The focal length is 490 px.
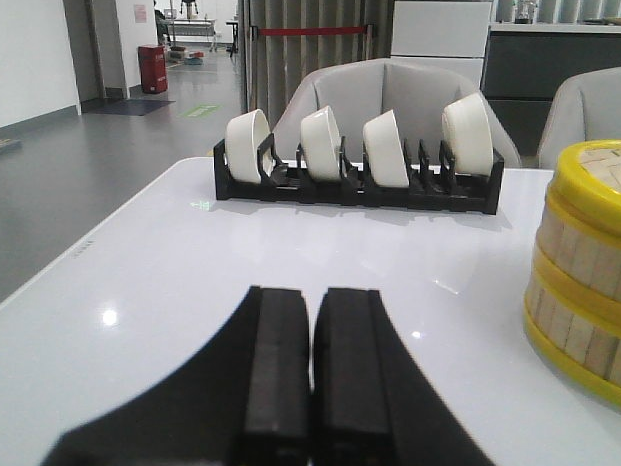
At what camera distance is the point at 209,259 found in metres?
0.557

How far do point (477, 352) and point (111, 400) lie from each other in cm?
28.8

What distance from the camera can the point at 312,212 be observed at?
2.256 ft

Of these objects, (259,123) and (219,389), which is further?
(259,123)

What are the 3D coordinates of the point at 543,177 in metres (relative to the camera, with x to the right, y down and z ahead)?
(0.398, -0.095, 0.838)

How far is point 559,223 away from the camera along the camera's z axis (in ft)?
1.244

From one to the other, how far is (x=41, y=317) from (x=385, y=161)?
17.65 inches

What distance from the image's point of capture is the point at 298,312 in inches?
4.08

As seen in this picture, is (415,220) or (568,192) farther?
(415,220)

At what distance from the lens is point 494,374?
0.390 meters

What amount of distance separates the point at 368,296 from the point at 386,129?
1.949 ft

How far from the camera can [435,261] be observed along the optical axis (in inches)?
22.09

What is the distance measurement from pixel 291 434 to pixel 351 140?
989mm

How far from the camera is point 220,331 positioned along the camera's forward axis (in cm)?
9.4

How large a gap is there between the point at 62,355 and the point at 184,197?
1.184 ft

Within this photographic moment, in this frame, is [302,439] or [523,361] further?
[523,361]

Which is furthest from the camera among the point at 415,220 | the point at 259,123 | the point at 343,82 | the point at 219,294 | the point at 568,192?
the point at 343,82

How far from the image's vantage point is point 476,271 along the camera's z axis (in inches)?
21.27

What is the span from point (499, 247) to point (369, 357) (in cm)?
55.0

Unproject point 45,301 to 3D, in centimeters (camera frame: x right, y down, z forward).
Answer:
(-25.3, 6.5, 47.7)

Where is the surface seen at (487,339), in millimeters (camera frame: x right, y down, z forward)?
(153, 92, 430)

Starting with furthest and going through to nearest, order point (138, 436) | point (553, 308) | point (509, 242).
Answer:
point (509, 242), point (553, 308), point (138, 436)

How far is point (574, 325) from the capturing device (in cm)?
37.2
